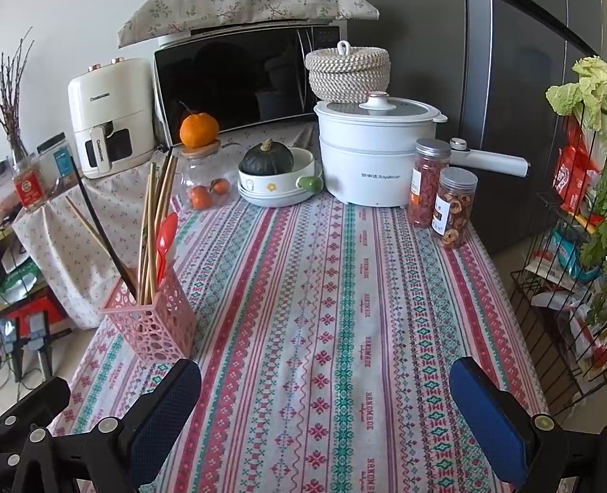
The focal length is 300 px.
The distance from the camera to the dark green squash near [268, 160] exceeds that to pixel [423, 374] by 0.262 meters.
The z-distance from the camera to the microwave near [238, 79] is 0.603 meters.
The distance between the lens and pixel [536, 252] is 0.461 meters.
